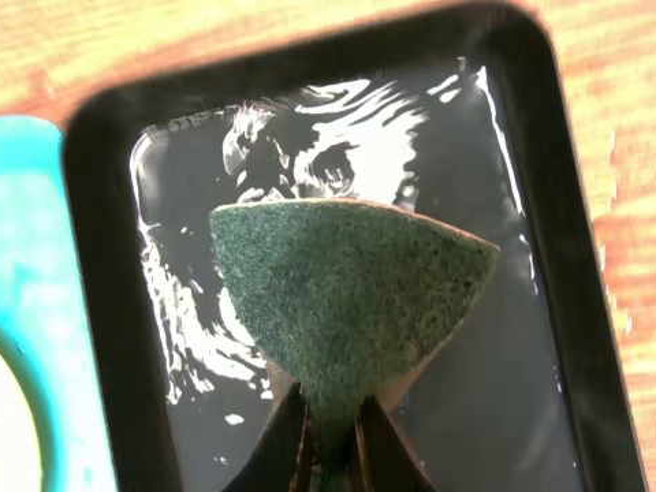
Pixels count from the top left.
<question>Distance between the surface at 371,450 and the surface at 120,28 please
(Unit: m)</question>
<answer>0.229 m.</answer>
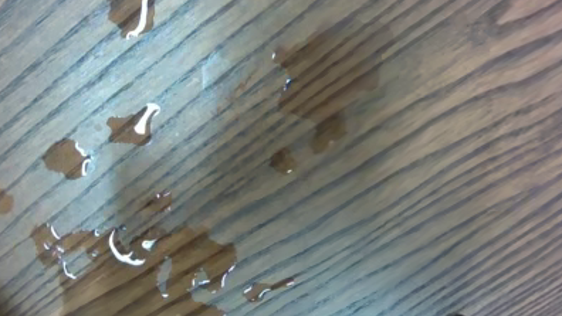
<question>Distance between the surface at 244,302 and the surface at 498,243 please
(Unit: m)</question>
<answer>0.107 m.</answer>
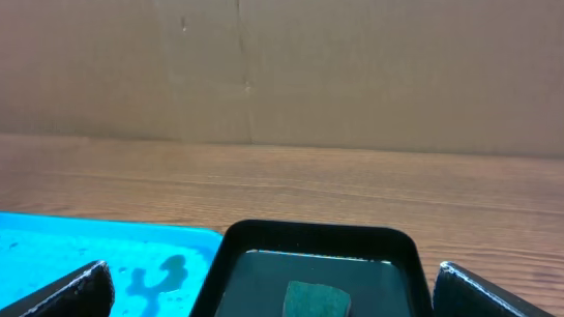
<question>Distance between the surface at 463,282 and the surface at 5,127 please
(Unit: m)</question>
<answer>0.996 m.</answer>
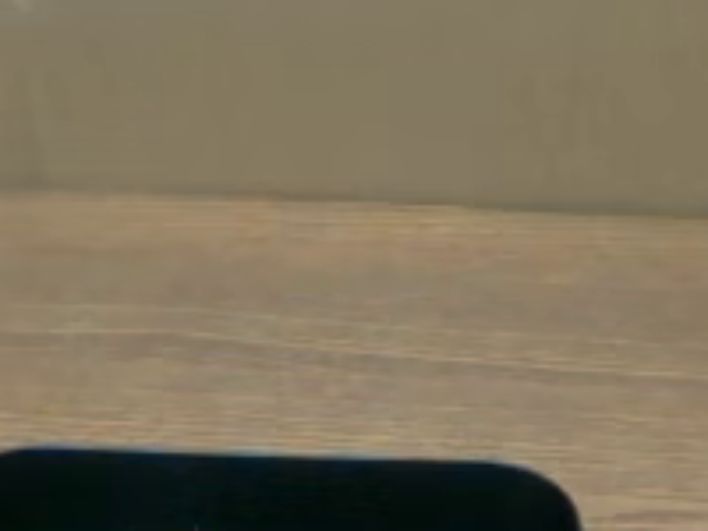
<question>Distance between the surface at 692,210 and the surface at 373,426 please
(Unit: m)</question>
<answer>0.270 m.</answer>
